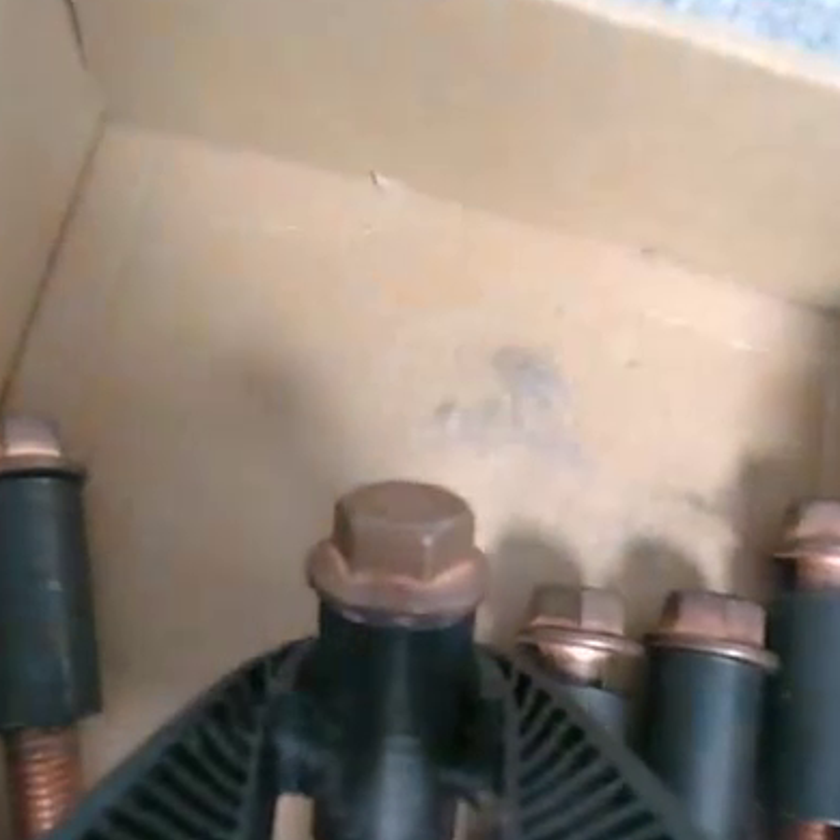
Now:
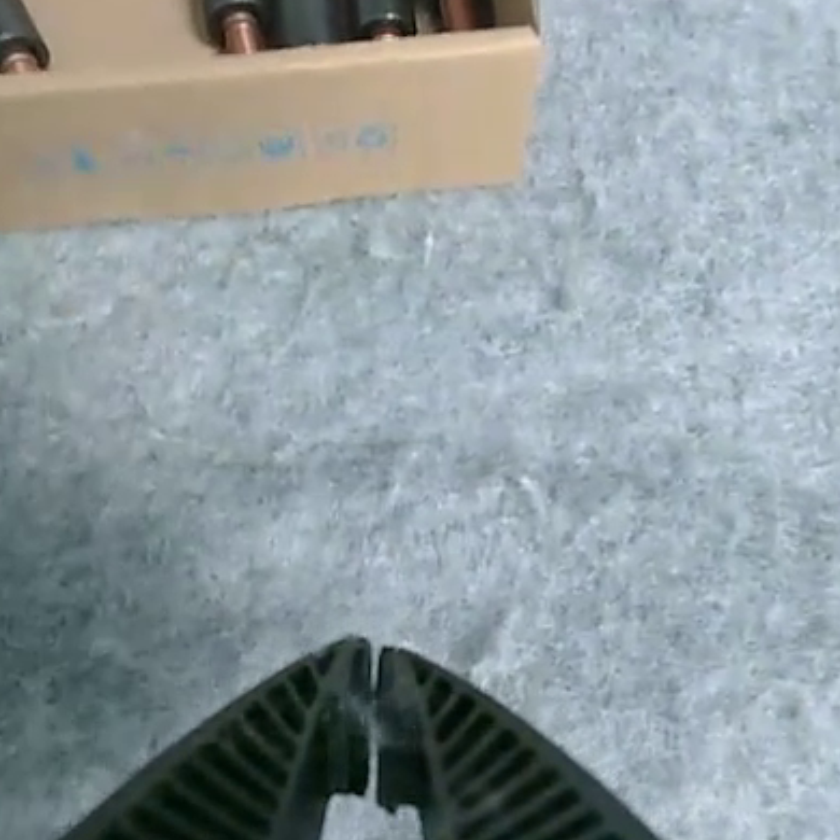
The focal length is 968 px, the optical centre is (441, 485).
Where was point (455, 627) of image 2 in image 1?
out of view
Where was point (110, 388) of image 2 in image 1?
out of view
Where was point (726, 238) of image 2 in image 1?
out of view
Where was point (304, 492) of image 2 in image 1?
out of view
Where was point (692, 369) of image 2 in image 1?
out of view
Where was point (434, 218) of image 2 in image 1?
out of view
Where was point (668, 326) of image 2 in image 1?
out of view
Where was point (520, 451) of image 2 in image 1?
out of view
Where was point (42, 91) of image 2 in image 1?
out of view
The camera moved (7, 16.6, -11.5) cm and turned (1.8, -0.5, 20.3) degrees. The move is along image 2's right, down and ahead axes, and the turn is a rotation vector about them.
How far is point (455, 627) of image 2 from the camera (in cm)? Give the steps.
In image 1: out of view, so can't triangulate
Depth ~ 21.9 cm
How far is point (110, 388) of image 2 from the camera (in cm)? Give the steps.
In image 1: out of view, so can't triangulate
Depth ~ 23.7 cm
